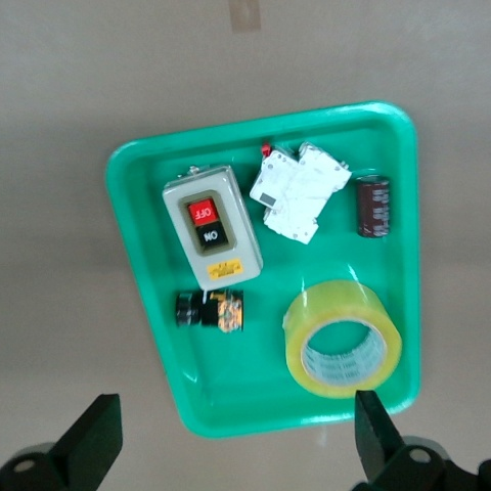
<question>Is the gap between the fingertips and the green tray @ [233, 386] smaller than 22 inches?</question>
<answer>yes</answer>
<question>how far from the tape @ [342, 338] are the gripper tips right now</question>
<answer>Approximately 11.3 inches.</answer>
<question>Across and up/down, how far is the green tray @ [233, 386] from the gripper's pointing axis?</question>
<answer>Left: 1.0 inches, then down: 4.7 inches.</answer>
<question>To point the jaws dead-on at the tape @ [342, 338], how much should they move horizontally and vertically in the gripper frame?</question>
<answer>Right: 3.7 inches, then down: 2.3 inches.</answer>
